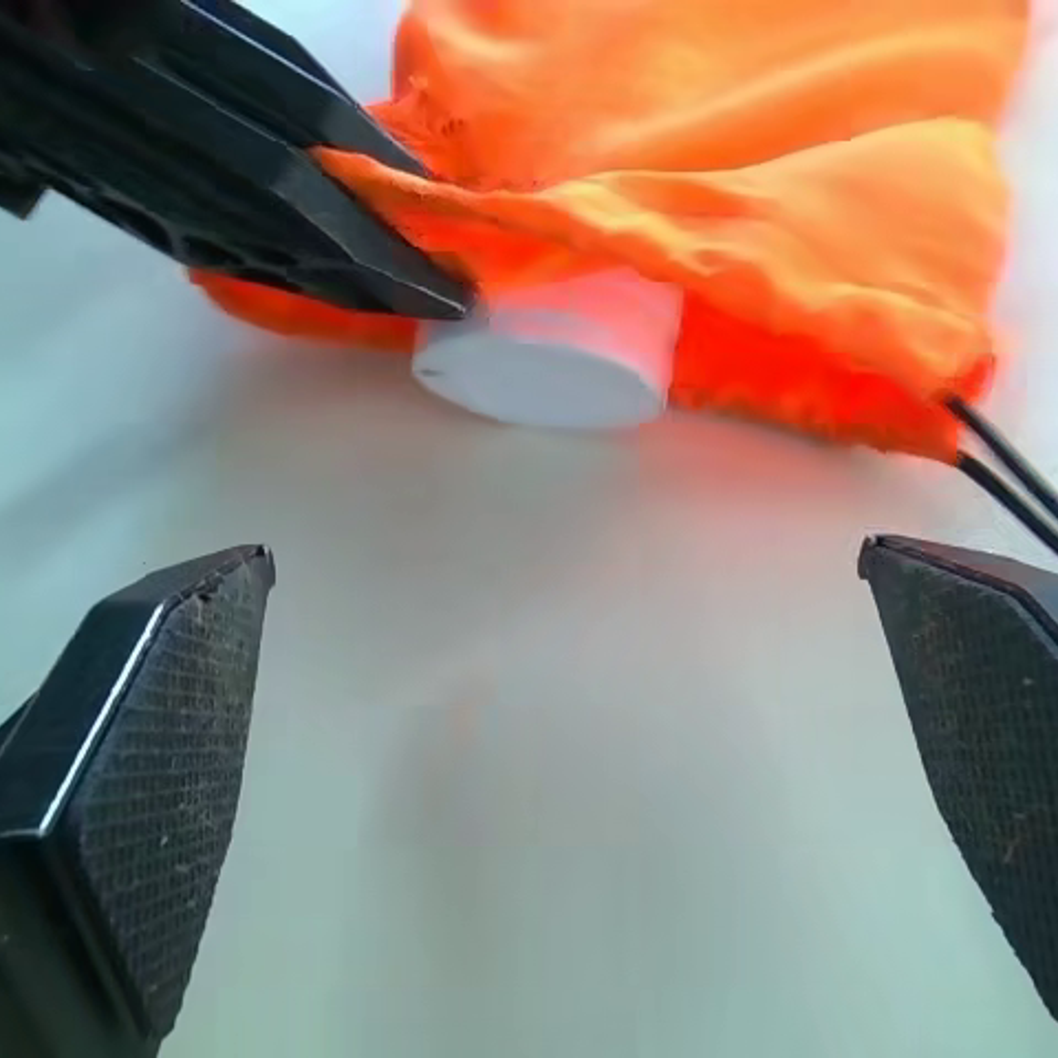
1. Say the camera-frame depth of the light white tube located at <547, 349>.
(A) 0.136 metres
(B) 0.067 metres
(A)
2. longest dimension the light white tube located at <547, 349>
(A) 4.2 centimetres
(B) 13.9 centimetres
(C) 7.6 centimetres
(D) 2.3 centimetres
(A)
